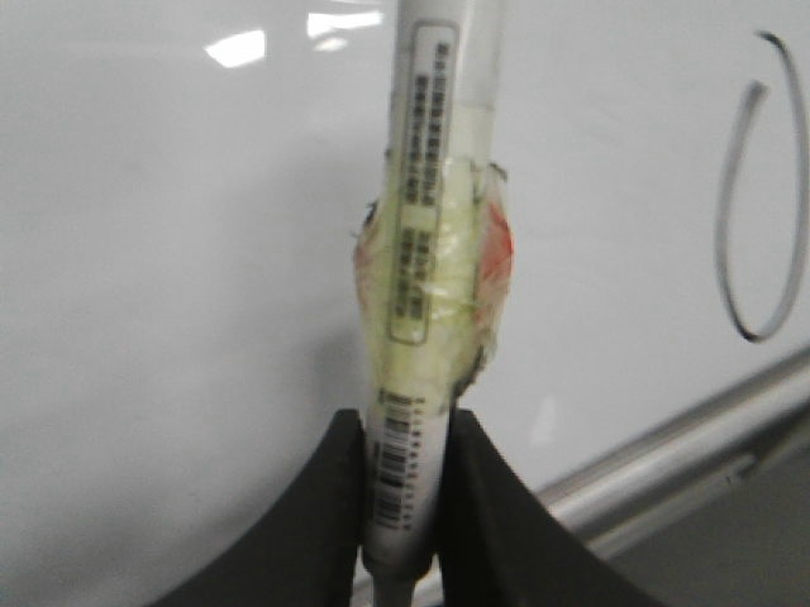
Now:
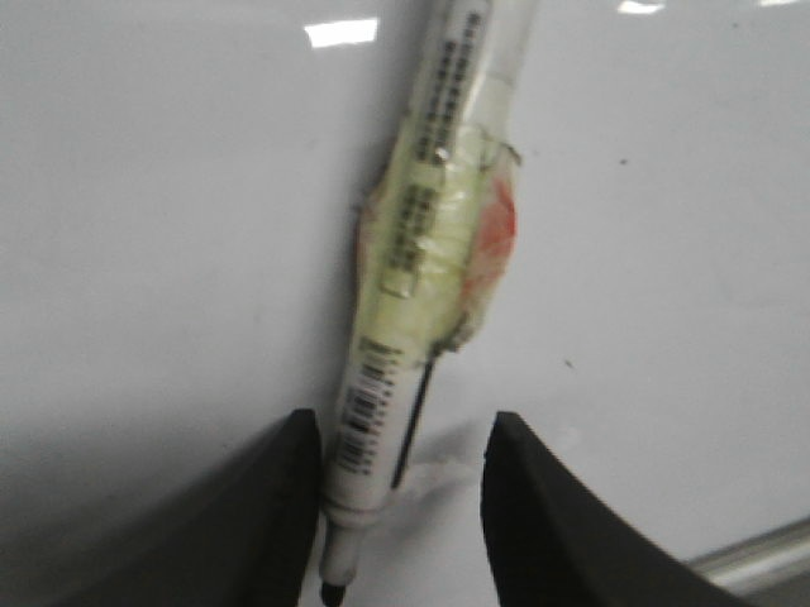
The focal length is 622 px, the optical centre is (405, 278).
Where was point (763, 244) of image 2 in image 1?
[518, 185]
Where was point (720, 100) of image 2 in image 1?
hidden
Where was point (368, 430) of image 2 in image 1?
moved
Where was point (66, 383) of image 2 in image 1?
out of view
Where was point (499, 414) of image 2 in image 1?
on the gripper
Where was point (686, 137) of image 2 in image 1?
hidden
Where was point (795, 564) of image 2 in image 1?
[638, 443]
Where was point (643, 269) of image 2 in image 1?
hidden
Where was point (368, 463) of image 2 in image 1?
moved
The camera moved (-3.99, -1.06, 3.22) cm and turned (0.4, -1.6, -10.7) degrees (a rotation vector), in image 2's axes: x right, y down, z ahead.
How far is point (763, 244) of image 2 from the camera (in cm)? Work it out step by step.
In image 1: (518, 185)
Lens distortion: small
Without the rotation = (518, 185) rotated by (-0.4, 1.6, 10.7) degrees = (551, 213)
Parallax in x = 551 − 763 = -212 px
Pixels from centre = 551 − 405 = 146 px
Depth = (focal length × move right − pixels from centre × move ahead) / parallax = (622 × (-3.99) − 146 × 3.22) / (-212) = (-2481.78 − 470.12) / (-212) = -2951.9 / (-212) = 13.9 cm
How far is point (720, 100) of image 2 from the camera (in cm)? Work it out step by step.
In image 1: hidden, so can't triangulate
Depth ≈ 12.6 cm
